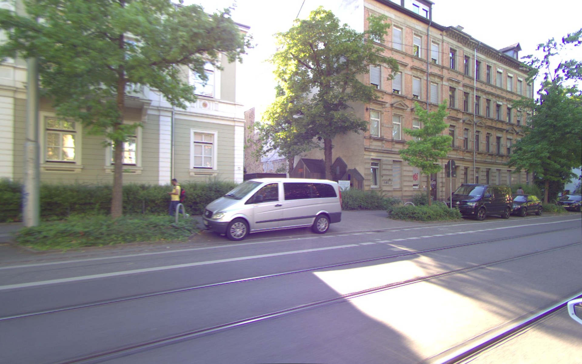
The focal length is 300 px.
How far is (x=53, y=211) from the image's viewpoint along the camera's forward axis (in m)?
11.1

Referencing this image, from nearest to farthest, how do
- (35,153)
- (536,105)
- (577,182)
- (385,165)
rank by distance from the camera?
1. (35,153)
2. (385,165)
3. (536,105)
4. (577,182)

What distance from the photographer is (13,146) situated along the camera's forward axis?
1148cm

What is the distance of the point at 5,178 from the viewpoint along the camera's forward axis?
1052 cm

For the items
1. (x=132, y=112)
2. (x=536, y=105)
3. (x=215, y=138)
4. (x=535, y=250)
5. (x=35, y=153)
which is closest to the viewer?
(x=535, y=250)

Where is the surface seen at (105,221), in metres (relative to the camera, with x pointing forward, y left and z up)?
(8.34, 5.24, -0.99)

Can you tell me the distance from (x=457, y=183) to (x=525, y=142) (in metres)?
5.94

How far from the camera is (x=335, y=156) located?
23510 mm

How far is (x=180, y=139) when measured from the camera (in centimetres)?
1486

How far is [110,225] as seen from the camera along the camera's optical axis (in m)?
8.15

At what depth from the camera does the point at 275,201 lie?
9830 millimetres

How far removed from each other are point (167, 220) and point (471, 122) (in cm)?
2960

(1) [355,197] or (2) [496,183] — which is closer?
(1) [355,197]

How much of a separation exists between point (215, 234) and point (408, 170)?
18.8 meters

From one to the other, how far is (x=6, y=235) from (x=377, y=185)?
19.9 metres

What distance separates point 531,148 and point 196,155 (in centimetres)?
2511

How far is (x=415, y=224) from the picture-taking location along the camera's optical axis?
13.2 m

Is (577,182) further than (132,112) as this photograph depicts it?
Yes

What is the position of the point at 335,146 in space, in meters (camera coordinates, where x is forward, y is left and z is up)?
(23.76, -3.39, 2.87)

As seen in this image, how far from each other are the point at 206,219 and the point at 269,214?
198 centimetres

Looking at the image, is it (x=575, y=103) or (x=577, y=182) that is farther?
(x=577, y=182)

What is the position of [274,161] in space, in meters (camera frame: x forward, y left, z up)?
(32.43, 2.09, 2.41)

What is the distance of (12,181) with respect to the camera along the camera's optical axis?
1049cm
